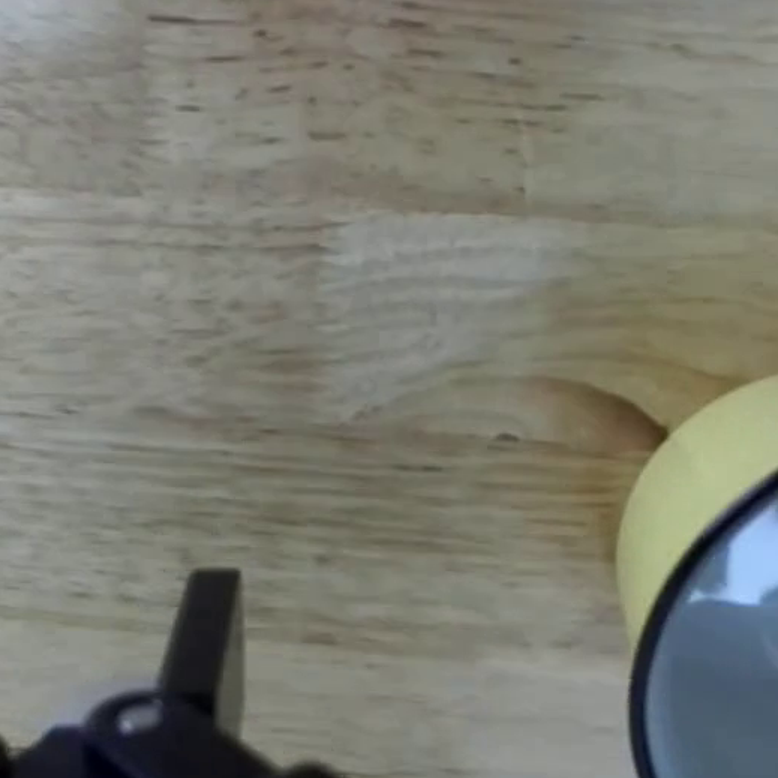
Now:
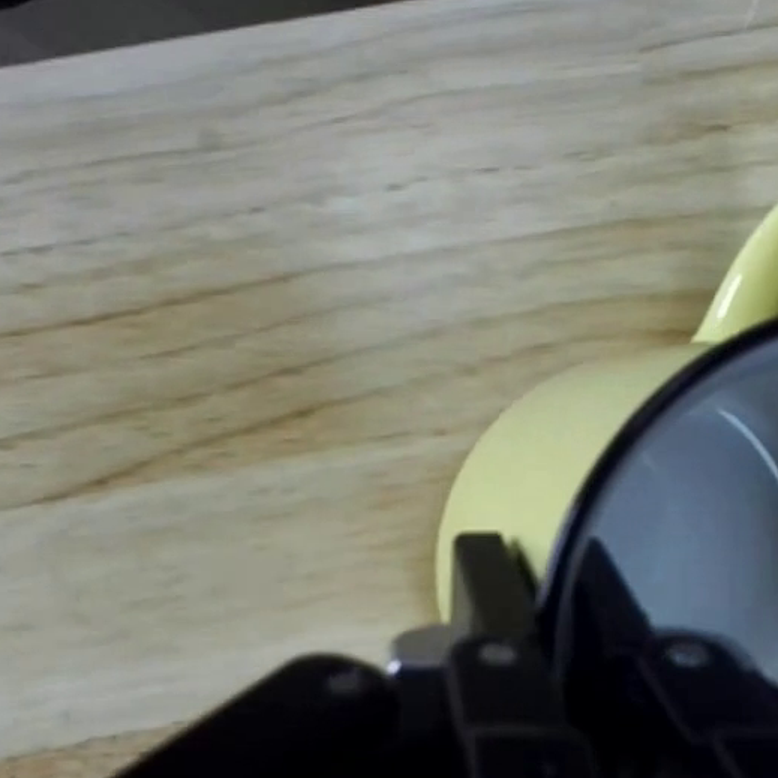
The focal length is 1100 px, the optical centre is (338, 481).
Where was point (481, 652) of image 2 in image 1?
on the gripper
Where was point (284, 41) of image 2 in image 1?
out of view
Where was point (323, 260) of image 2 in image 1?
out of view
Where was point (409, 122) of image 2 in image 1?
out of view
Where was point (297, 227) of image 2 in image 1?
out of view
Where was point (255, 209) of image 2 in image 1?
out of view
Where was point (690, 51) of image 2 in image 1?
out of view
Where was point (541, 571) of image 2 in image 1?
on the gripper
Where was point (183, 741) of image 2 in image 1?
on the gripper
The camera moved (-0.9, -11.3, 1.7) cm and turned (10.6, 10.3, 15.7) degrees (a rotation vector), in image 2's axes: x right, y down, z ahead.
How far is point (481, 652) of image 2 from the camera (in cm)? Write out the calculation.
Same point in image 1: it moves with the camera, so can't triangulate
Estimated depth ≈ 12.9 cm
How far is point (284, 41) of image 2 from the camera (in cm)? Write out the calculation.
Same point in image 1: out of view, so can't triangulate
Estimated depth ≈ 22.6 cm
